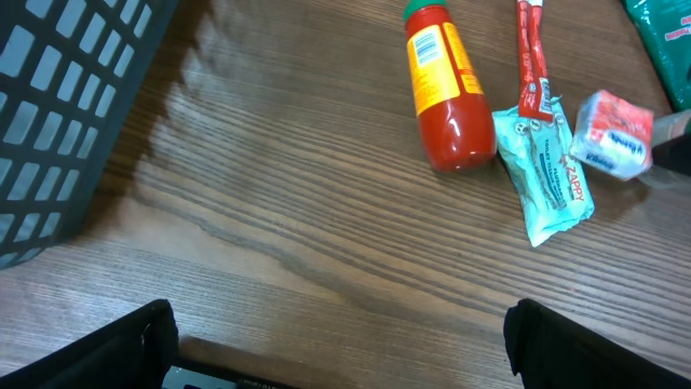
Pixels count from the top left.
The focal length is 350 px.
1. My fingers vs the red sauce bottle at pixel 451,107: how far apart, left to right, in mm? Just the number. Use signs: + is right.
87
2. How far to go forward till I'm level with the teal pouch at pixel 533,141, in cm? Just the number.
23.2
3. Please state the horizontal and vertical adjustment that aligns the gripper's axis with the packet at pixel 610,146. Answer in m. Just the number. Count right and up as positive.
[0.228, -0.021]
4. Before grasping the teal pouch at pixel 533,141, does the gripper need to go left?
No.
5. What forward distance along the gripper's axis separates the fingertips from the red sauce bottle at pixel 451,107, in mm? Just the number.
216
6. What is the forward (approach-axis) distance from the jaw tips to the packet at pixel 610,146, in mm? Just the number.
216
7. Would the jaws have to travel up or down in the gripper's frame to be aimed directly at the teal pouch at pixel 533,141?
down
